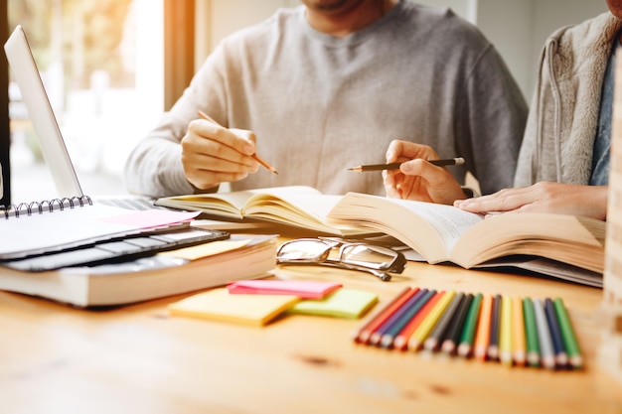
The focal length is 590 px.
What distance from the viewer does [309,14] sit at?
1669 mm

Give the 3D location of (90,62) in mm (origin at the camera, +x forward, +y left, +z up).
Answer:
(2076, 779, 513)

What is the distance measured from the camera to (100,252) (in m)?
0.57

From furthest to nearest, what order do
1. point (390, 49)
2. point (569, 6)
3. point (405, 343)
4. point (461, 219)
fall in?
point (569, 6)
point (390, 49)
point (461, 219)
point (405, 343)

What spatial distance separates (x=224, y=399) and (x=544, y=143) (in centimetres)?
120

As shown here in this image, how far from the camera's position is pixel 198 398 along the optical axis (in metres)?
0.35

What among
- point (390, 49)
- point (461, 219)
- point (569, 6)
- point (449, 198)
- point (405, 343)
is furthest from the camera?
point (569, 6)

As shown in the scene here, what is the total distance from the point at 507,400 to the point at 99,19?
209 cm

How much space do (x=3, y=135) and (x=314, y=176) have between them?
775 mm

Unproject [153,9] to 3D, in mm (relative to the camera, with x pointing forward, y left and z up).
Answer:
(2238, 601, 755)

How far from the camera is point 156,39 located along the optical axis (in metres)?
2.24

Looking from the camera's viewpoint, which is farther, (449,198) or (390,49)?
(390,49)

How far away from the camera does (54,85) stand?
77.9 inches

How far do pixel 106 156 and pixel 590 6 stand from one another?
178 cm

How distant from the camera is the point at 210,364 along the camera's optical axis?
407 millimetres

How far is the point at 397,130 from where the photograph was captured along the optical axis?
1.58 metres

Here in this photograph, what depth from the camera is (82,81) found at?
208 centimetres

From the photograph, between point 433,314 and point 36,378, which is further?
point 433,314

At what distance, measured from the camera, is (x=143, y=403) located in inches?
13.7

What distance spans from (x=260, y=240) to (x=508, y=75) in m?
1.17

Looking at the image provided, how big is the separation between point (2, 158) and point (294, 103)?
2.47 ft

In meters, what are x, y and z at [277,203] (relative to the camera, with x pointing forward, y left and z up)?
(0.87, 0.05, 0.01)

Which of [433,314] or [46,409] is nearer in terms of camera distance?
[46,409]
